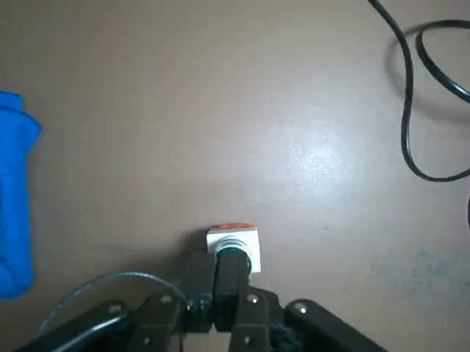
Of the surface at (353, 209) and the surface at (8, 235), the surface at (8, 235) is higher.
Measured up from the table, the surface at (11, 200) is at 17 mm.
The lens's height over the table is 245 mm.
